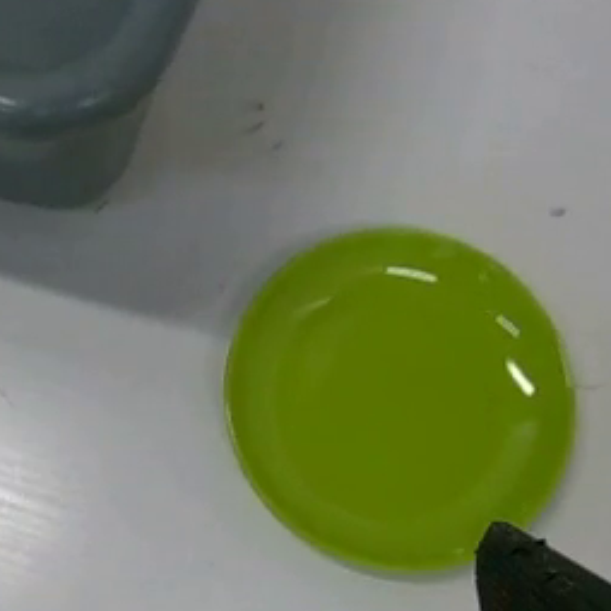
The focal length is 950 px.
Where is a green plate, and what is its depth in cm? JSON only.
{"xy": [398, 383], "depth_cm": 40.7}
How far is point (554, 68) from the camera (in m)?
0.45
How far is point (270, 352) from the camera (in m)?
0.41
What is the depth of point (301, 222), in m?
0.43
